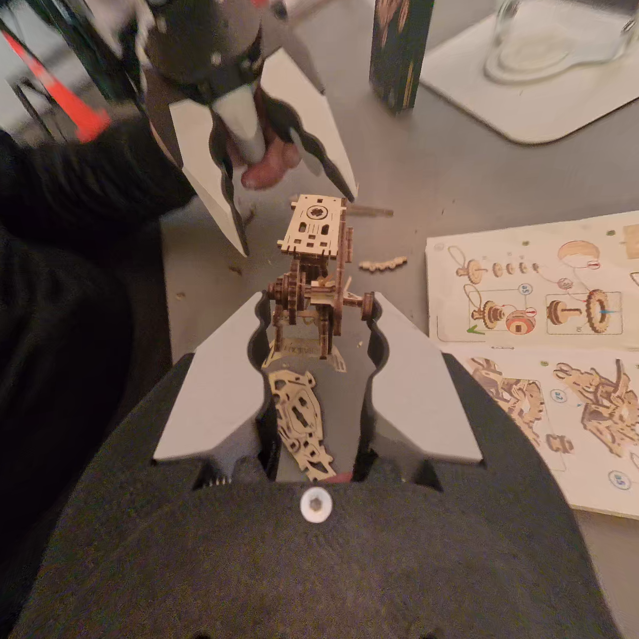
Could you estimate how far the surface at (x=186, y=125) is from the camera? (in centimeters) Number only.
16.6
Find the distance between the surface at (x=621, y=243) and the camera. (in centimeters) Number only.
16.7
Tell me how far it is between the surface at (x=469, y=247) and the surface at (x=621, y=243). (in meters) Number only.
0.083
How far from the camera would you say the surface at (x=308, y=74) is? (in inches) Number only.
6.5
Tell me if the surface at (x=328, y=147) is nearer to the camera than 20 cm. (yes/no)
Yes
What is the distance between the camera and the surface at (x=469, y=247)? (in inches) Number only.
7.9
